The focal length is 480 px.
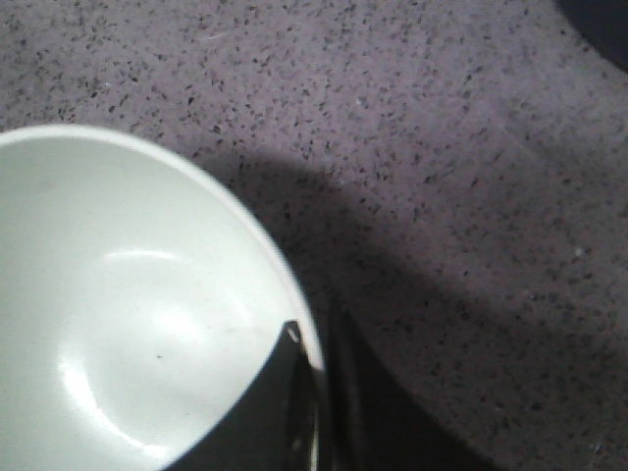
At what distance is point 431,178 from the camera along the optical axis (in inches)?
6.57

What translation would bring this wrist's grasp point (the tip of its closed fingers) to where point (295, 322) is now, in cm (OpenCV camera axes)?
(-0.6, -1.0, -0.6)

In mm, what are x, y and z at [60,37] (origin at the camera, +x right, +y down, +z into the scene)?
(-103, -77, 200)

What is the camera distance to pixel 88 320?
6.20 inches

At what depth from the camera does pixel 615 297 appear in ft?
0.499

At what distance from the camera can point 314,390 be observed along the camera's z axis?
8.5 centimetres

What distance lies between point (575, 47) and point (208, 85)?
0.131 meters

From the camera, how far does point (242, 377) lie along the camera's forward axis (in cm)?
14.9

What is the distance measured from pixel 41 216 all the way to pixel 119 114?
0.064m

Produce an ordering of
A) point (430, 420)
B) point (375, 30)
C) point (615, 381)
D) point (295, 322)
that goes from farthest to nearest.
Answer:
1. point (375, 30)
2. point (615, 381)
3. point (295, 322)
4. point (430, 420)

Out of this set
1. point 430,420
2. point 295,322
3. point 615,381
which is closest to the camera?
point 430,420

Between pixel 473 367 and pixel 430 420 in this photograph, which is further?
pixel 473 367

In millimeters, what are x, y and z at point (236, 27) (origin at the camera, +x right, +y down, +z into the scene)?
(-29, -76, 188)

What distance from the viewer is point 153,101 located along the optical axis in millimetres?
189

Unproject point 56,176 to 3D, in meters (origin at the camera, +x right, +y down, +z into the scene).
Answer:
(-0.068, -0.013, 0.131)

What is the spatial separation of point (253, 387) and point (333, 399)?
14 mm

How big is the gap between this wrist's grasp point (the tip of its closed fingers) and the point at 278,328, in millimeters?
26

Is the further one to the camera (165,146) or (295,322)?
(165,146)

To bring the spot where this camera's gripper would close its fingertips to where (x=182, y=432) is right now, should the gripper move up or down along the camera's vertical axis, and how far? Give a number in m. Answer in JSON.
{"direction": "down", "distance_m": 0.033}

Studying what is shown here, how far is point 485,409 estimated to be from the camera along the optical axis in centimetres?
15.4

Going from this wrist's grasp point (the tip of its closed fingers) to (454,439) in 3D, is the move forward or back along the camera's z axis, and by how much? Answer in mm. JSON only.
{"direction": "back", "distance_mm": 51}

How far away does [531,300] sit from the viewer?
0.156 metres

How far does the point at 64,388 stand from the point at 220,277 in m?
0.063

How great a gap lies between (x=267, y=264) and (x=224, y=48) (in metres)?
0.099

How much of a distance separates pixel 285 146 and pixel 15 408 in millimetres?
121

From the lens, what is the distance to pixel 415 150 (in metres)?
0.169

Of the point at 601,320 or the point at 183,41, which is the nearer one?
the point at 601,320
